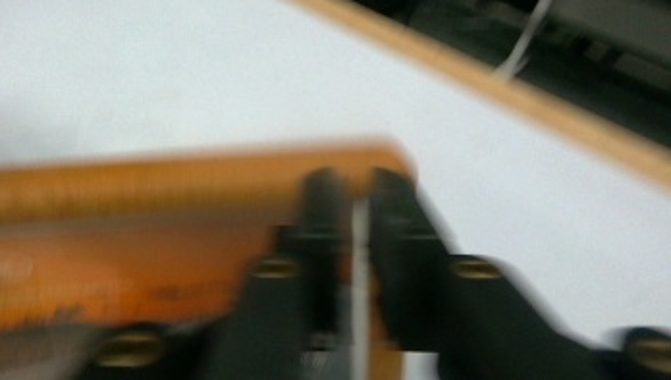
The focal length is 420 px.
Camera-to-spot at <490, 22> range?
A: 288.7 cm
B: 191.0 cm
B: 191.0 cm

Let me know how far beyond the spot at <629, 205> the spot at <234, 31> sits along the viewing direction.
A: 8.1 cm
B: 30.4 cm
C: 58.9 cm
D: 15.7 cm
A: 8.1 cm

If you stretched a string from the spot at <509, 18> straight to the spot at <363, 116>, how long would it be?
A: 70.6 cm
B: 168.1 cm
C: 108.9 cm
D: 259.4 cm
B: 168.1 cm

